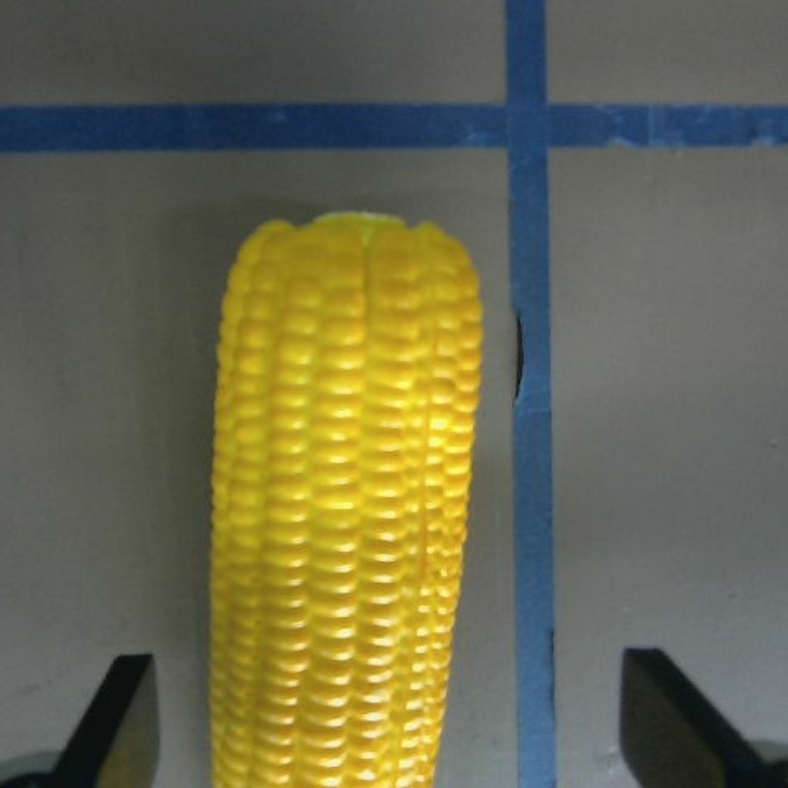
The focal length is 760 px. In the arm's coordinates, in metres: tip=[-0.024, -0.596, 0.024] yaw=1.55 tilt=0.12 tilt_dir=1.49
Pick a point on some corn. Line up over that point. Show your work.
Corn: pixel (353, 324)
Going straight down, the gripper lands at: (381, 669)
Gap right in the picture ≈ -0.010 m
Gap up in the picture ≈ 0.073 m
Picture right, in the arm's axes = (cos(yaw), sin(yaw)) = (cos(1.55), sin(1.55)) = (0.021, 1.000)
Picture up, in the arm's axes = (-sin(yaw), cos(yaw)) = (-1.000, 0.021)
Move = gap right × picture right + gap up × picture up = -0.010 × (0.021, 1.000) + 0.073 × (-1.000, 0.021) = (-0.073, -0.008) m
New position = tip + move = (-0.024, -0.596) + (-0.073, -0.008) = (-0.097, -0.604) m
Distance to move = √((-0.073)² + (-0.008)²) = 0.073 m
Lined up already (within 0.02 m)? 0.073 ≥ 0.02, so no
